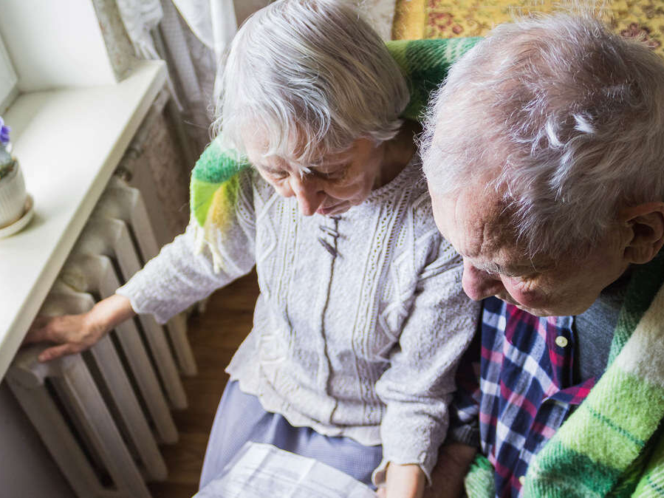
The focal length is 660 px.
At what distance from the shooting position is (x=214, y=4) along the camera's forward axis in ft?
4.46

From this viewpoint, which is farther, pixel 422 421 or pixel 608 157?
pixel 422 421

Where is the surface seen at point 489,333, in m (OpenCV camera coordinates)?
(0.24, 0.13, 1.01)

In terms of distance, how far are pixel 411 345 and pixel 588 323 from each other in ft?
0.94

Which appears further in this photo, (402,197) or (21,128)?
(21,128)

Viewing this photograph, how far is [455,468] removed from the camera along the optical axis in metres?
1.10

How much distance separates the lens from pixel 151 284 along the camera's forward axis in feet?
3.92

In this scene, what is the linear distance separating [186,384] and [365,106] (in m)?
1.30

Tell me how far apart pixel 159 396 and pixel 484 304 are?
0.90m

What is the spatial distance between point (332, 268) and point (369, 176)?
19 centimetres

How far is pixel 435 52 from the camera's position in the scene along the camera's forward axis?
0.89m

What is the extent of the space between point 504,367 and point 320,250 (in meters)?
0.34

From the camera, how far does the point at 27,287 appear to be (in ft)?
3.58

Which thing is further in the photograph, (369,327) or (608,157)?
(369,327)

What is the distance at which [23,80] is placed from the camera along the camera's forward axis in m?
1.52

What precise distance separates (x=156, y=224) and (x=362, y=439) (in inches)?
34.5

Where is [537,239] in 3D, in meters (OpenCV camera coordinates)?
(0.21, -0.01, 0.66)

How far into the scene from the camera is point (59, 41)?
1.44 m

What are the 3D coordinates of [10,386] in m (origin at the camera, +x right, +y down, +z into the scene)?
(-0.56, 0.24, 1.18)

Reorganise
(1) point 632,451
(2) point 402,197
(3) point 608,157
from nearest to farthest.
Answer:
(3) point 608,157 < (1) point 632,451 < (2) point 402,197

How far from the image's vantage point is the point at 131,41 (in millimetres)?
1569

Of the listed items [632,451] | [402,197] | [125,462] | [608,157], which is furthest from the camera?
[125,462]

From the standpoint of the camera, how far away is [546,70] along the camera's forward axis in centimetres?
62
